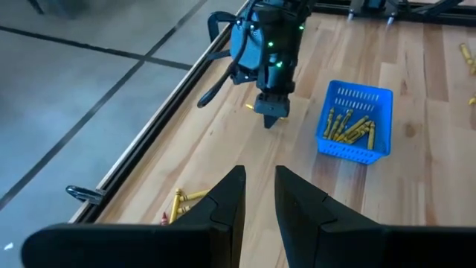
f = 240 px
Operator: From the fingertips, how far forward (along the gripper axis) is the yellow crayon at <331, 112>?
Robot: 38.1 cm.
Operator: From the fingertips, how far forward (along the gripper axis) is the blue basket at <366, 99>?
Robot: 37.3 cm.
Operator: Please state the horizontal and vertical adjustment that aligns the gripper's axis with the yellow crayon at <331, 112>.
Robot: Right: 17.6 cm and down: 6.7 cm.
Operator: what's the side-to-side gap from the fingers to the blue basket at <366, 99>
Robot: Right: 23.9 cm.
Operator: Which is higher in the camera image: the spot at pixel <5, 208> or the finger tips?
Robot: The finger tips.
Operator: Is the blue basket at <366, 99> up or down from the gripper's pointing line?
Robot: Down.
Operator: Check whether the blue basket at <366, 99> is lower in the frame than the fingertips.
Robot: No.
